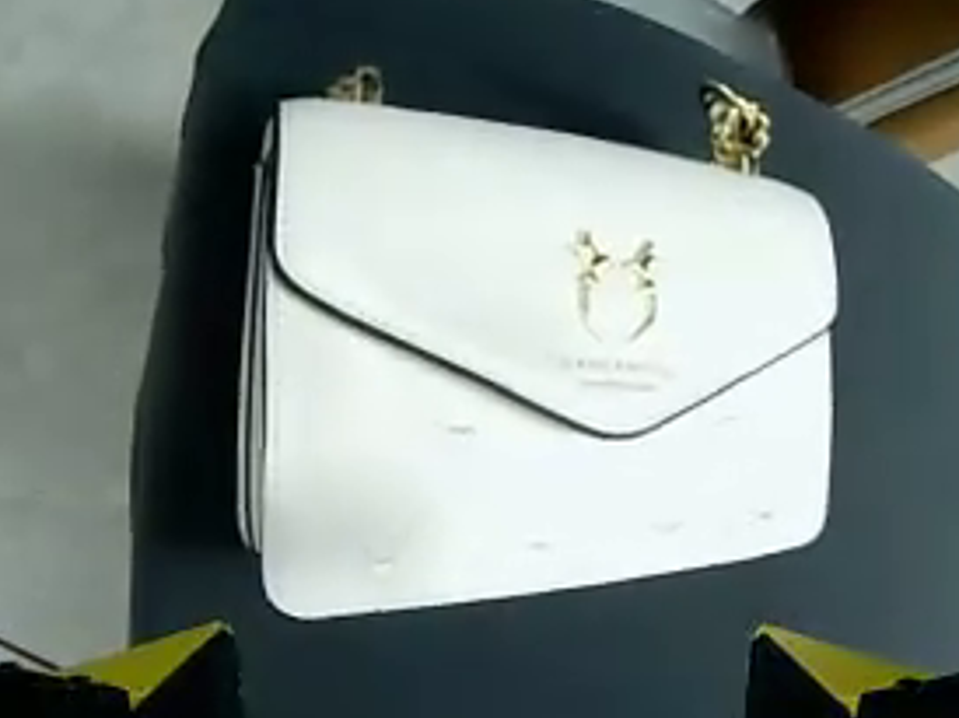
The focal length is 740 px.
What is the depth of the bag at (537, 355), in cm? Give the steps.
Real span ~ 13.0 cm
Opposite edges: (530, 593), (544, 131)
Span in the image = sqrt((544 - 530)**2 + (593 - 131)**2) = 462 px
Depth = focal length * real span / span in the image = 740 * 13.0 / 462 = 20.8 cm
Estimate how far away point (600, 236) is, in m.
0.20
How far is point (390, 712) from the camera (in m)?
0.24
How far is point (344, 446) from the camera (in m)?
0.18
